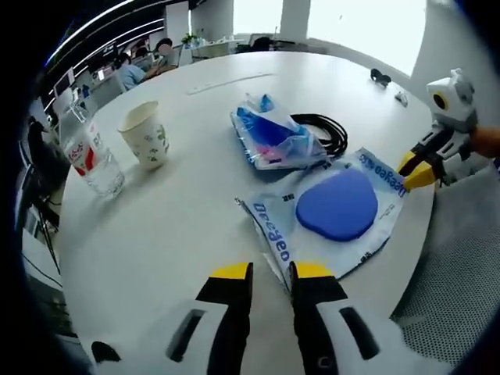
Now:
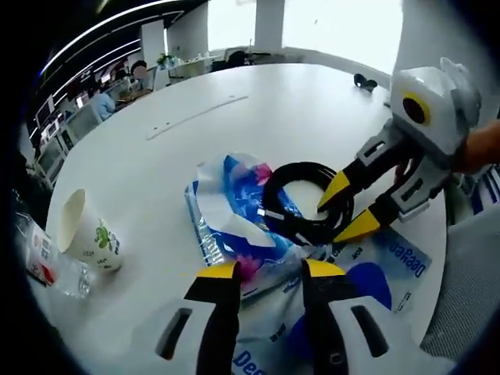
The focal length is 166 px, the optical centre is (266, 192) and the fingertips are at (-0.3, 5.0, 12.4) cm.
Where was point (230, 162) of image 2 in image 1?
[266, 99]
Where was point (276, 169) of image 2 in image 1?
[297, 114]
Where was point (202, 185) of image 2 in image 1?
[245, 108]
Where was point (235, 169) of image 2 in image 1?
[269, 104]
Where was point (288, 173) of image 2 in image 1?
[307, 119]
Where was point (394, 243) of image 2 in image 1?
[377, 167]
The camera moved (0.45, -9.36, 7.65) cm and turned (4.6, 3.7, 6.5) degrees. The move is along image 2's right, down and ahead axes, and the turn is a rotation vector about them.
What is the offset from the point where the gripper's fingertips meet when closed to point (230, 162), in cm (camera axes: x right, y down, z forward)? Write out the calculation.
Match in image 1: (266, 99)
Lens distortion: too large to triangulate
Depth ≈ 16.8 cm
Right of the camera ≈ -3.7 cm
Down from the camera ≈ -3.2 cm
From the fingertips = (right, down, depth) − fingertips = (-3.7, -3.2, 16.8) − (-0.3, 5.0, 12.4) = (-3.4, -8.2, 4.4) cm
Between the fingers? no
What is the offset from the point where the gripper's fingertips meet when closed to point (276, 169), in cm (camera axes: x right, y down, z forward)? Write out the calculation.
Match in image 1: (297, 114)
Lens distortion: too large to triangulate
Depth ≈ 20.3 cm
Right of the camera = (x − centre x) × depth / focal length = (276 − 266) × 20.3 / 166 = 1.2 cm
Down from the camera = (y − centre y) × depth / focal length = (169 − 192) × 20.3 / 166 = -2.8 cm
From the fingertips = (right, down, depth) − fingertips = (1.2, -2.8, 20.3) − (-0.3, 5.0, 12.4) = (1.5, -7.8, 7.9) cm
Between the fingers? no
